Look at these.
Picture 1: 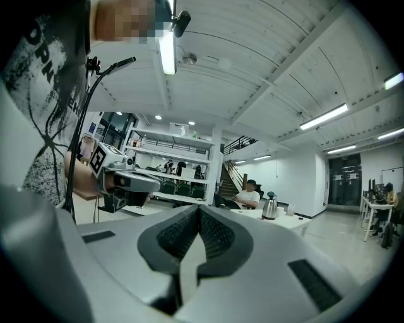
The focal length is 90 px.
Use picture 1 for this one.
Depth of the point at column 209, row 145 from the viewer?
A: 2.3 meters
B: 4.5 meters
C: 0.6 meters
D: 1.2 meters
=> A
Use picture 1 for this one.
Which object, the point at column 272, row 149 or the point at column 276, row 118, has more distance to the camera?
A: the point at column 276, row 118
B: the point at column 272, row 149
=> B
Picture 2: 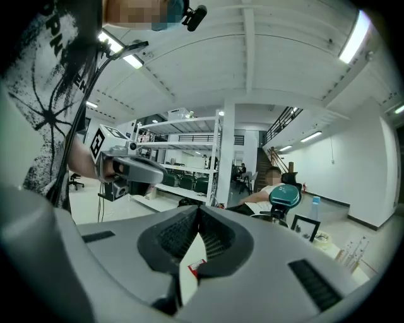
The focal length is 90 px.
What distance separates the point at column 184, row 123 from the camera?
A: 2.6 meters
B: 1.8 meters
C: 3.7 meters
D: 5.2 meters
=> B
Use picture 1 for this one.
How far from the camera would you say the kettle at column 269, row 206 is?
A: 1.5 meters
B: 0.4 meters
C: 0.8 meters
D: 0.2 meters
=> C
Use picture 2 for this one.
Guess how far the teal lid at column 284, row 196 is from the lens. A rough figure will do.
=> 0.2 meters
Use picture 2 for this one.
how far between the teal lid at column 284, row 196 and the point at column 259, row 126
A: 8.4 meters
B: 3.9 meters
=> A
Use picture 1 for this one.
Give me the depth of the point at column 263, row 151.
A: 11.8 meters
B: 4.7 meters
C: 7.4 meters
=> B
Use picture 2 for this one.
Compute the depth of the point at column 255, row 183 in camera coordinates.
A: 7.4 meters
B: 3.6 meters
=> B
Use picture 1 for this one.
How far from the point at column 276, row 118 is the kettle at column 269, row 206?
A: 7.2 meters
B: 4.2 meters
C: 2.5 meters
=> C
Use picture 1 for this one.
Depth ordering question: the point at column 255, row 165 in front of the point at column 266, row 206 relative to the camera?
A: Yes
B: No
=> B
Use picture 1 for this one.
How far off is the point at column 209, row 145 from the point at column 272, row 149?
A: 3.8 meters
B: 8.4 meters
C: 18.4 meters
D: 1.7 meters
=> A
